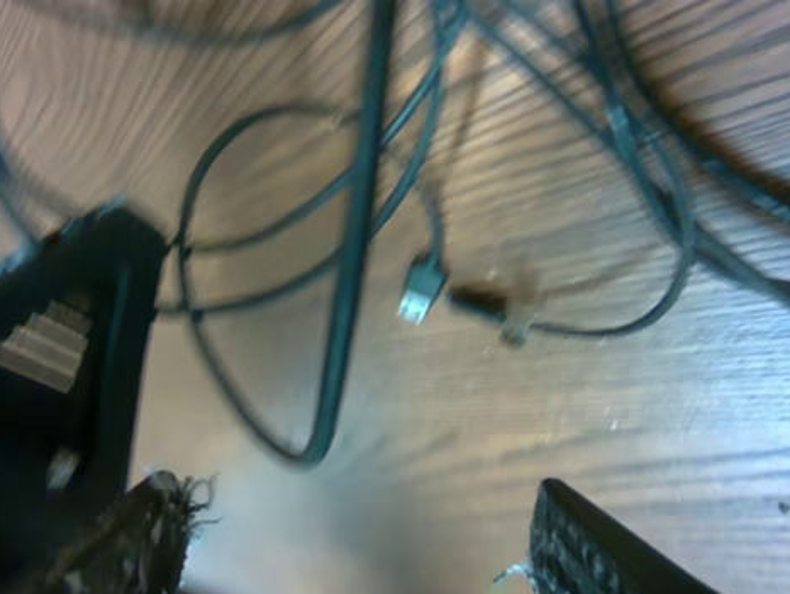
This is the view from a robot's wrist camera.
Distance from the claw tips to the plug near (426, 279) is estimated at 6.0 inches.
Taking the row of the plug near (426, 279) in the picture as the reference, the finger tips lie below it.
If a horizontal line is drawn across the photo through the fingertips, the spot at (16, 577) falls below it.
